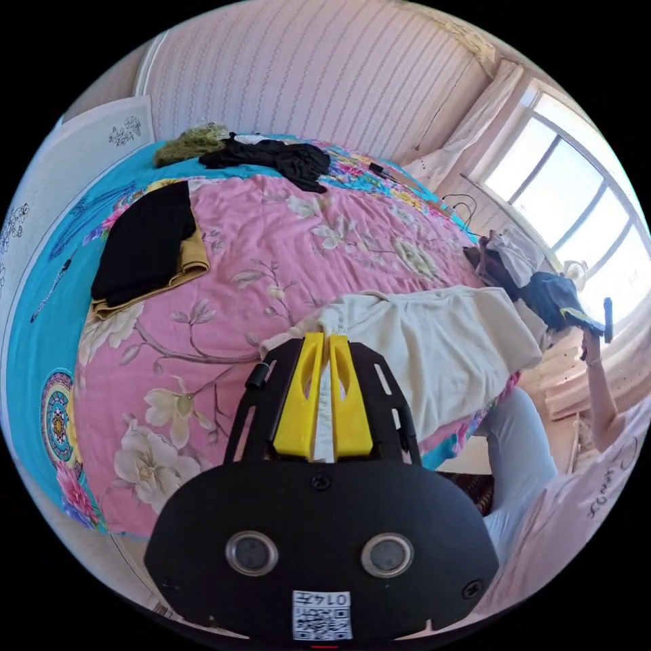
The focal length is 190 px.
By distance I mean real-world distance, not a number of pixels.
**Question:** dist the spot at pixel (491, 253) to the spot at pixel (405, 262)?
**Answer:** 40.5 cm

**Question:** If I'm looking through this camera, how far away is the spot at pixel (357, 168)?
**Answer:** 74.7 cm

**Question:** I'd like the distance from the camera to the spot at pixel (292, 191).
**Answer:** 41.6 cm

